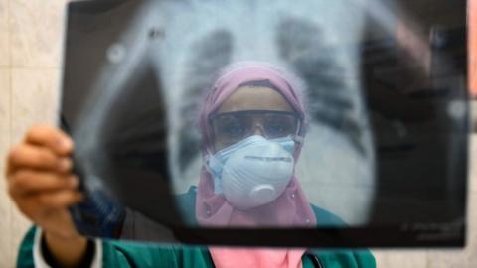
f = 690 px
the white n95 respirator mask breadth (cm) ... 13.8
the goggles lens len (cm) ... 14.6
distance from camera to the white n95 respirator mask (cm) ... 112.8
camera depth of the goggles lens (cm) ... 114.3
